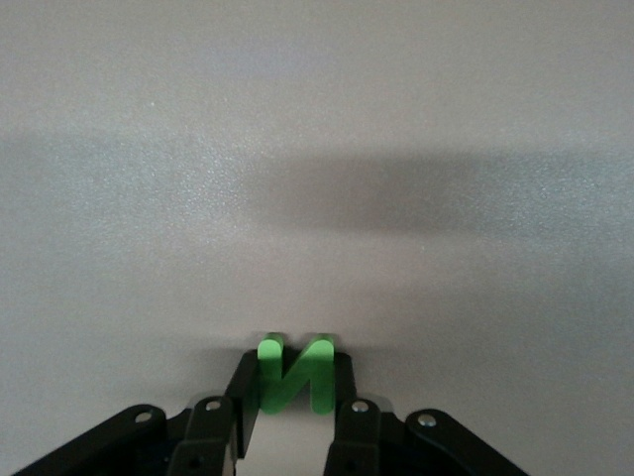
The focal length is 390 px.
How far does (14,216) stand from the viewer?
0.15 m

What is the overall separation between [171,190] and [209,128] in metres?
0.03

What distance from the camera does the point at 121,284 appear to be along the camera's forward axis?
0.15 meters

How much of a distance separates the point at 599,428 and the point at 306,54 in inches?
7.41

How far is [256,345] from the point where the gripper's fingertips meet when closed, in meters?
0.03

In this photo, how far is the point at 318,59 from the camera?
0.14m

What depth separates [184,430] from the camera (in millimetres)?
112

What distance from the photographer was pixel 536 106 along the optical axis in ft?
0.46

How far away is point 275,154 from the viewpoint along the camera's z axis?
145mm

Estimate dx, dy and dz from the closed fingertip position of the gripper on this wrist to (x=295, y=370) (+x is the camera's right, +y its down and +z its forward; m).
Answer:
(0.001, -0.013, -0.018)

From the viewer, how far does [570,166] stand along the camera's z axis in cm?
14.2

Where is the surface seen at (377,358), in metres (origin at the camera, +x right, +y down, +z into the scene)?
(0.023, 0.047, 0.155)

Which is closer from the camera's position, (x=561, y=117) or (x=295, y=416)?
(x=561, y=117)

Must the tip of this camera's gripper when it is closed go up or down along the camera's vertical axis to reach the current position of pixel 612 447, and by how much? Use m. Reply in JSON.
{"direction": "down", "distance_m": 0.022}

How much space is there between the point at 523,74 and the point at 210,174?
0.12 metres

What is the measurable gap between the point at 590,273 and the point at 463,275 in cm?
4.9

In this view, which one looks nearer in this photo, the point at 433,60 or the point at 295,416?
the point at 433,60

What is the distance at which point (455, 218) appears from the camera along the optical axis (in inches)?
5.74

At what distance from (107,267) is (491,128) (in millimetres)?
158

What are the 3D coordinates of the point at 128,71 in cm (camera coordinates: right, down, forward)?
(-7.2, -6.4, 14.2)

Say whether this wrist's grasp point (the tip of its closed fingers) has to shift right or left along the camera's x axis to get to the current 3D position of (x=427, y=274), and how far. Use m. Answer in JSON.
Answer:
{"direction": "right", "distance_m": 0.052}

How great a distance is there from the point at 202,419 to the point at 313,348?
5.0 centimetres

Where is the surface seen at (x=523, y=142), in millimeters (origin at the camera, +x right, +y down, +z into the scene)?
(75, -37, 141)

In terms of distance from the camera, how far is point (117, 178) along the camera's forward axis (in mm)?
148
